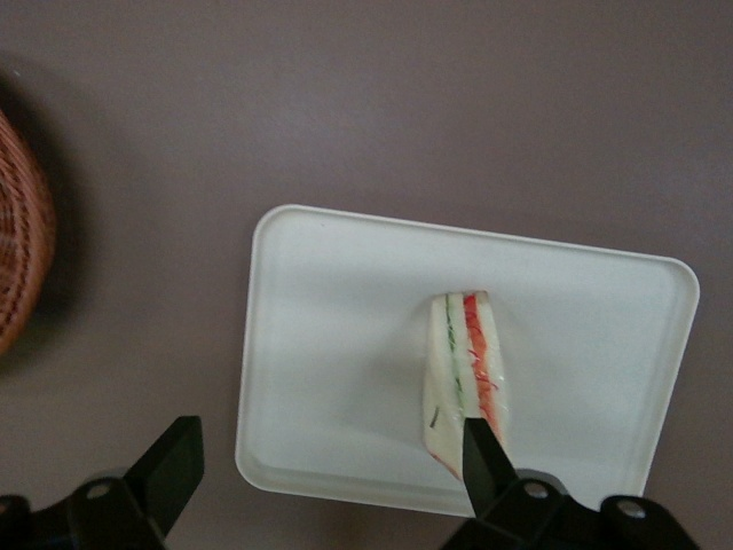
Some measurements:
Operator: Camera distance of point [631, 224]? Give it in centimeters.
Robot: 36.9 cm
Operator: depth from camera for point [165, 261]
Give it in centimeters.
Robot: 38.3 cm
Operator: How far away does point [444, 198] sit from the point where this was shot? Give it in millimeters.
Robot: 369 mm
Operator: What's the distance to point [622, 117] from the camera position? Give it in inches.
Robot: 13.9 in
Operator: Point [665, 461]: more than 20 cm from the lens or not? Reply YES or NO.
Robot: YES
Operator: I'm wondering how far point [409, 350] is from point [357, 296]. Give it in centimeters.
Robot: 6.7 cm
